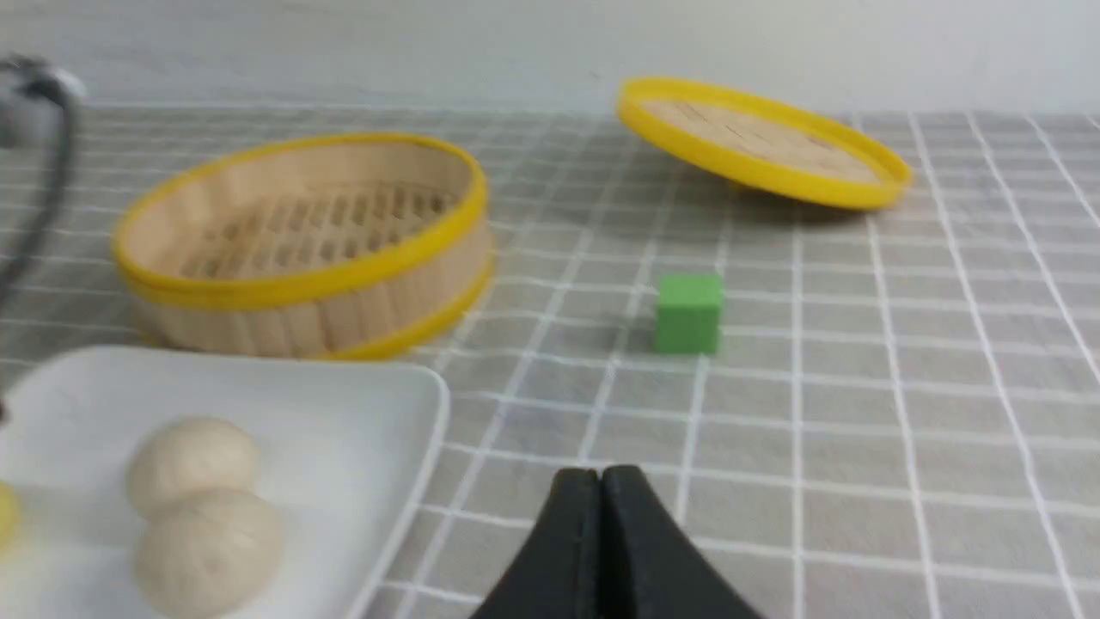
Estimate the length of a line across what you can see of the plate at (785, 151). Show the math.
Actual span ≈ 22.5 cm
Edge pixels: (618, 103), (907, 185)
Apparent span = sqrt((907 - 618)^2 + (185 - 103)^2) = 300 px
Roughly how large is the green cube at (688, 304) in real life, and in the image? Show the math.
Actual span ≈ 4.4 cm
Edge pixels: (688, 275), (688, 353)
Apparent span = 353 - 275 = 78 px
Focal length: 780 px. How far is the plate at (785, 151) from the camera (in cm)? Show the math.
Distance from the camera = focal length * actual span / apparent span = 780 * 22.5 / 300 = 58.5 cm
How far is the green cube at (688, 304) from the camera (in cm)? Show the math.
Distance from the camera = focal length * actual span / apparent span = 780 * 4.4 / 78 = 44.0 cm
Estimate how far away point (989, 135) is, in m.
0.68
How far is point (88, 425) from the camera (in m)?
0.40
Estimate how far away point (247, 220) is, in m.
0.55
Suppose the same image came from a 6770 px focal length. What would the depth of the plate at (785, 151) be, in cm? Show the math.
Distance from the camera = focal length * actual span / apparent span = 6770 * 22.5 / 300 = 507.8 cm
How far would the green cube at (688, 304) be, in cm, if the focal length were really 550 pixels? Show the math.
Distance from the camera = focal length * actual span / apparent span = 550 * 4.4 / 78 = 31.0 cm
